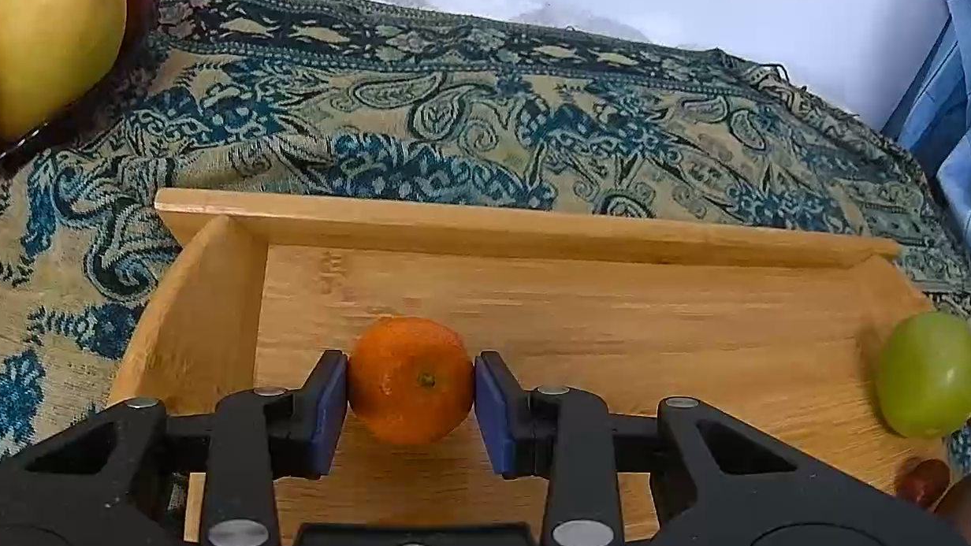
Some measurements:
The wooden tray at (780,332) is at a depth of 22.3 cm.
